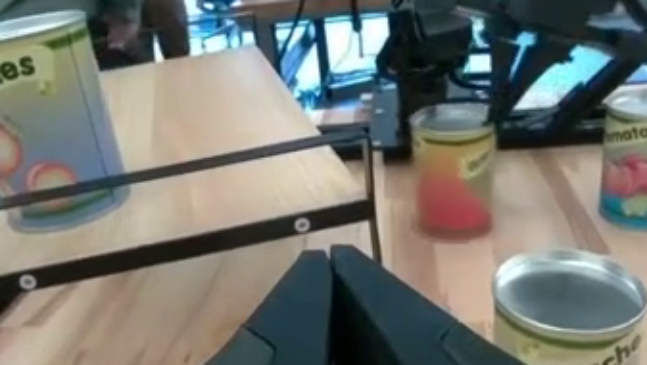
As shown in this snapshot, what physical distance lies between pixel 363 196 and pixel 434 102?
1.295 feet

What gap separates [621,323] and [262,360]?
0.26 meters

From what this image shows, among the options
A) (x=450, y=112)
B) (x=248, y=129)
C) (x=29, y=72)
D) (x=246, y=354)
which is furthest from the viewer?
(x=450, y=112)

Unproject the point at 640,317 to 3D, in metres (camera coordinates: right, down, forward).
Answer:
(0.137, 0.059, 0.286)

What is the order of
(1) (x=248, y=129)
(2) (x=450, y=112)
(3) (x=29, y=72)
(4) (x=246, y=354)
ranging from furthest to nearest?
(2) (x=450, y=112) > (1) (x=248, y=129) > (3) (x=29, y=72) > (4) (x=246, y=354)

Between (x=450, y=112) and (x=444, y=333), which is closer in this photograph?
(x=444, y=333)

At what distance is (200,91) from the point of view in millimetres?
509

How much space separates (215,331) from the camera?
1.491ft

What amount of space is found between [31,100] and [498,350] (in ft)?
0.87

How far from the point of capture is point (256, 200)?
0.31m

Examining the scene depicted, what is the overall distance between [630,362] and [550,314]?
0.04 meters

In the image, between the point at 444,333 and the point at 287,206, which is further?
the point at 287,206

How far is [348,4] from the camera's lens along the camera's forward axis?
6.023ft

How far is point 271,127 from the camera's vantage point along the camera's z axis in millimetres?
411

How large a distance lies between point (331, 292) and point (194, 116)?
15.12 inches

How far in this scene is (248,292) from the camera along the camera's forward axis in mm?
497

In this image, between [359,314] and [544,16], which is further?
[544,16]

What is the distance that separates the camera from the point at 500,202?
588 millimetres

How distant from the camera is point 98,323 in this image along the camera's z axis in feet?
1.56

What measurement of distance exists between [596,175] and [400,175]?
185mm

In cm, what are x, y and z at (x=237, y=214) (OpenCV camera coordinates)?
(-4.3, 1.5, 30.3)

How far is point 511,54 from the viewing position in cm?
48.3

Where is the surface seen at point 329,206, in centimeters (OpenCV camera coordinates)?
(0.2, 1.1, 30.0)
